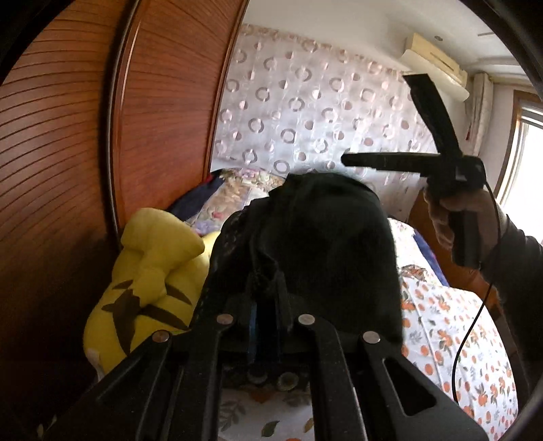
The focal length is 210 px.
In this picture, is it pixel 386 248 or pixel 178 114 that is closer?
pixel 386 248

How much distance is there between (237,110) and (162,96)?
1.351 m

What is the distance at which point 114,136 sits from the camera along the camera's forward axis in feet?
1.173

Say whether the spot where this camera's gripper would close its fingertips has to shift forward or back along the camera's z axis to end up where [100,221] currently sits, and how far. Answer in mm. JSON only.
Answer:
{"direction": "forward", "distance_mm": 283}

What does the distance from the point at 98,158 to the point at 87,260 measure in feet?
0.822

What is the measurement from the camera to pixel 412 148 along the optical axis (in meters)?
1.561

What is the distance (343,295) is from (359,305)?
15mm

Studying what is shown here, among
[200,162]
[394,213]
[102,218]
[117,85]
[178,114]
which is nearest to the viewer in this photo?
[117,85]

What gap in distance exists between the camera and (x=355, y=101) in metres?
1.474

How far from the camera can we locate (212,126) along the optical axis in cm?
95.6

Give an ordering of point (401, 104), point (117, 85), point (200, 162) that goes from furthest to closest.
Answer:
1. point (401, 104)
2. point (200, 162)
3. point (117, 85)

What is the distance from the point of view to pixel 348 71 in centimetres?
133.7

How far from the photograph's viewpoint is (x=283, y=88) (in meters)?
1.510

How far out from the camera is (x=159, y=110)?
1.644 feet

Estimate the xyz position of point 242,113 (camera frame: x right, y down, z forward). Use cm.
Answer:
(-20.3, -103.5, 166.3)

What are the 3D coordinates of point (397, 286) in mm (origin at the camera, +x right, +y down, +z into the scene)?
(116, 50, 154)

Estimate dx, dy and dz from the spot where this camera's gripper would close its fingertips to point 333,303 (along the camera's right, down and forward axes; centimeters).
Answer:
(5.0, 1.9, 1.2)

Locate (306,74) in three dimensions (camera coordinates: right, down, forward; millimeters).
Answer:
(354, -1328, 1419)

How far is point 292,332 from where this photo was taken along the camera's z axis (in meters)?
0.074

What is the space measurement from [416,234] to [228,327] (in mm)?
1566

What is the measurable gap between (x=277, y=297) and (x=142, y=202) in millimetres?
626

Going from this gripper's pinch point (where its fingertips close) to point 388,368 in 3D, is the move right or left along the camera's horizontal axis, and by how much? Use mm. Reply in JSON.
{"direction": "right", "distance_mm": 43}

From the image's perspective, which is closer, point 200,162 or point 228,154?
point 200,162

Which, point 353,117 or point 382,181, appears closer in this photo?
point 353,117

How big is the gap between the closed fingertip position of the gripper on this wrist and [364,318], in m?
0.081

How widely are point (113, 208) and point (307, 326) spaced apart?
562 mm

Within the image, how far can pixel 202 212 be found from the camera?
731 mm
